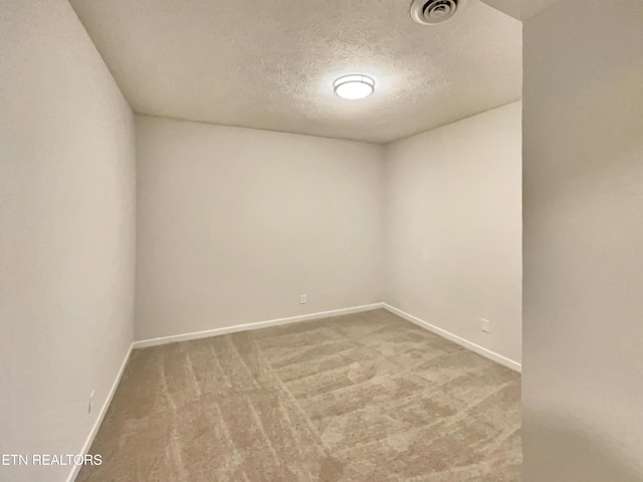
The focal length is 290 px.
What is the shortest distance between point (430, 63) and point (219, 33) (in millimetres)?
1359

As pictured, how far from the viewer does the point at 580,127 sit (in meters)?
0.90

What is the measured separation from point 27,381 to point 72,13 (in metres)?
1.72

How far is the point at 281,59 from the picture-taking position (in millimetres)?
1915

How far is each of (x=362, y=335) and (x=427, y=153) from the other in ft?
7.74

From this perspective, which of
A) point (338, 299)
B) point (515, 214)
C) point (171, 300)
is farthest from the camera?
point (338, 299)

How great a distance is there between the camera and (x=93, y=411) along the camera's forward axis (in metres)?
1.80

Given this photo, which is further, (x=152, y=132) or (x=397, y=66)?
(x=152, y=132)

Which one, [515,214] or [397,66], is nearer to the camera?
[397,66]

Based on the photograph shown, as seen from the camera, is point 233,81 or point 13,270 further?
point 233,81

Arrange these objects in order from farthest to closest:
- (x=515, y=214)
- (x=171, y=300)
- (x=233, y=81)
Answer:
(x=171, y=300) → (x=515, y=214) → (x=233, y=81)

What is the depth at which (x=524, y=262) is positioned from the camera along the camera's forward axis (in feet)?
3.57

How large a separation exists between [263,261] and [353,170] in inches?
70.9

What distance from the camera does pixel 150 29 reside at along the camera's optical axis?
1.64 metres

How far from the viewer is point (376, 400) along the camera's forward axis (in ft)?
7.22

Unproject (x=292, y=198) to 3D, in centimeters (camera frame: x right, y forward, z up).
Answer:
(-37, 377, 55)

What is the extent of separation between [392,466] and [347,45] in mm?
2425

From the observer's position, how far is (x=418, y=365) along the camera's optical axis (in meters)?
2.74

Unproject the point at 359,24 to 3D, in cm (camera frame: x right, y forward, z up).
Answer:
(20, 157, 116)

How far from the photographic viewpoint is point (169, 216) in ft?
10.4

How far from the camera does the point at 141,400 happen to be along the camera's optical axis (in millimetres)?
2201

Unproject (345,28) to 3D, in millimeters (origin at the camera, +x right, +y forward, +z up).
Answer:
(129, 1602, 1165)

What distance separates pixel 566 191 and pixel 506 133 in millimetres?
2163
